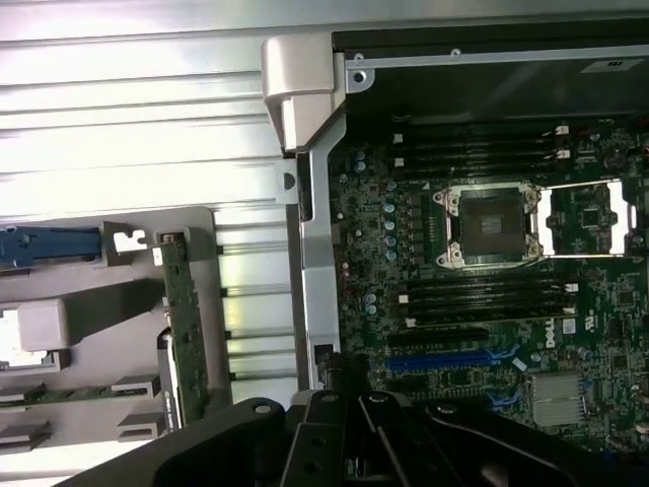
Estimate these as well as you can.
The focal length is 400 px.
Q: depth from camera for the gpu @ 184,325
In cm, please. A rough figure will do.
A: 31 cm
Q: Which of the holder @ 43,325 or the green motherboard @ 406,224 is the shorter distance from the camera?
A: the holder
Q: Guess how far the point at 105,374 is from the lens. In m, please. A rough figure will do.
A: 0.37 m
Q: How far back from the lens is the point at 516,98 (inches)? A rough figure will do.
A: 12 in
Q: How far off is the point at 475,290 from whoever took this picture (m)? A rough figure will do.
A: 0.35 m
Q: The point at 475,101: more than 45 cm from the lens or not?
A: no
